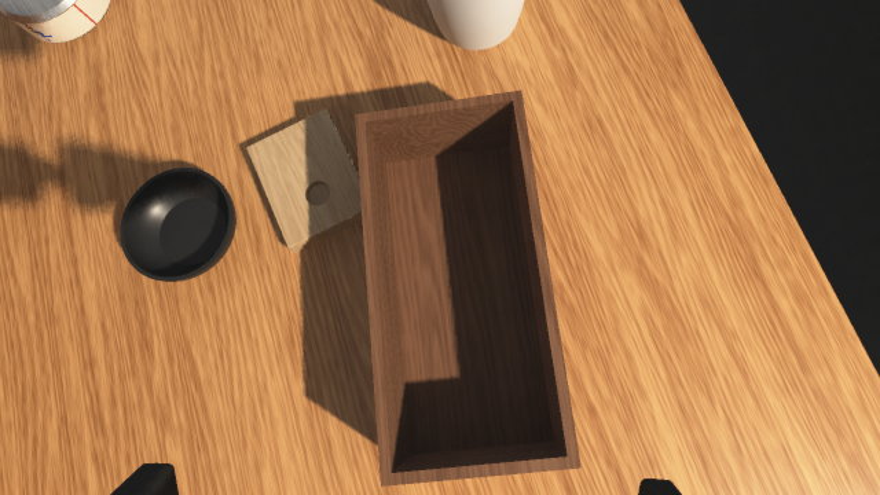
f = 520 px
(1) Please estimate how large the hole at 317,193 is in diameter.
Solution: About 1.9 centimetres.
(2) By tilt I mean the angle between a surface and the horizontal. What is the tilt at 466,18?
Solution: About 85 deg.
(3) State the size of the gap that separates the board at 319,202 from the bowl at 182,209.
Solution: About 2.4 centimetres.
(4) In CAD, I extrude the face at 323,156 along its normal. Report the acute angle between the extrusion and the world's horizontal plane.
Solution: About 90 deg.
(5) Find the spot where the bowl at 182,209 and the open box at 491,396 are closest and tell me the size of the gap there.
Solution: About 10.5 centimetres.
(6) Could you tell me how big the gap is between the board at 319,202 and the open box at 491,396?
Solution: About 0.5 centimetres.
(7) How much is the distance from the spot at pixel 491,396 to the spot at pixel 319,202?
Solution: About 18.7 centimetres.
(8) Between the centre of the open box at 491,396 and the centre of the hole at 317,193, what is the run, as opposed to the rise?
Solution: About 12.9 centimetres.
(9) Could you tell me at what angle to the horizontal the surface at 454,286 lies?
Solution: About 0 deg.
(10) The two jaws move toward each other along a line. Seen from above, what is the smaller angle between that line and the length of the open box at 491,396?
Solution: About 82 deg.
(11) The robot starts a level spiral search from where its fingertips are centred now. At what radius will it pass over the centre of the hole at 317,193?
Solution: About 18.8 centimetres.
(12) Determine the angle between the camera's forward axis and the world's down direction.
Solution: About 15 deg.
